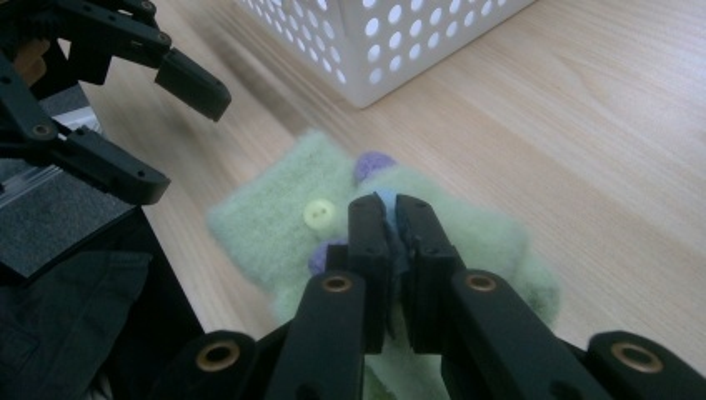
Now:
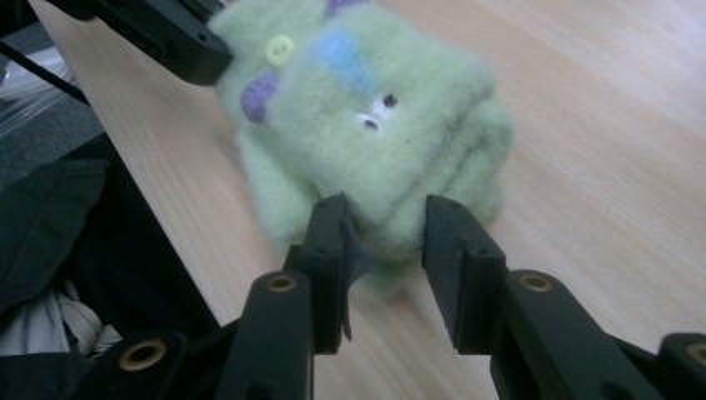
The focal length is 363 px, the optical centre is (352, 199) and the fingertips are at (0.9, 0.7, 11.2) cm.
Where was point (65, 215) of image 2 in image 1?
[108, 310]
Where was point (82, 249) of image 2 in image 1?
[121, 348]
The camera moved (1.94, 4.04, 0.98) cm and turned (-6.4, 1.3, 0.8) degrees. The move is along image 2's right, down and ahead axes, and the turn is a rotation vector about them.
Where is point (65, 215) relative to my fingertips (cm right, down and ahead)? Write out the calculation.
Same point in image 1: (108, 310)
Lens distortion: small
Corrected for the turn = (108, 310) rotated by (6.4, -1.3, -0.8) degrees = (104, 272)
Shift in y = 272 - 215 = 57 px
Pixels from centre = 272 - 199 = 73 px
Depth = (focal length · move down - pixels from centre · move ahead) / shift = (363 · 4.04 - 73 · 0.98) / 57 = (1466.52 - 71.54) / 57 = 1394.98 / 57 = 24.5 cm
Right of the camera ≈ -19.5 cm
Down from the camera ≈ 1.1 cm
Offset = (right, down, depth) - fingertips = (-19.5, 1.1, 24.5) - (0.9, 0.7, 11.2) = (-20.4, 0.4, 13.3) cm
Between the fingers? no
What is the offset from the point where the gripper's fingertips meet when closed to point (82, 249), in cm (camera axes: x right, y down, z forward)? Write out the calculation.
Same point in image 1: (121, 348)
Lens distortion: small
Corrected for the turn = (121, 348) rotated by (6.4, -1.3, -0.8) degrees = (120, 307)
Shift in y = 307 - 249 = 58 px
Pixels from centre = 307 - 199 = 108 px
Depth = (focal length · move down - pixels from centre · move ahead) / shift = (363 · 4.04 - 108 · 0.98) / 58 = (1466.52 - 105.84) / 58 = 1360.68 / 58 = 23.5 cm
Right of the camera ≈ -17.7 cm
Down from the camera ≈ 3.2 cm
Offset = (right, down, depth) - fingertips = (-17.7, 3.2, 23.5) - (0.9, 0.7, 11.2) = (-18.6, 2.5, 12.3) cm
Between the fingers? no
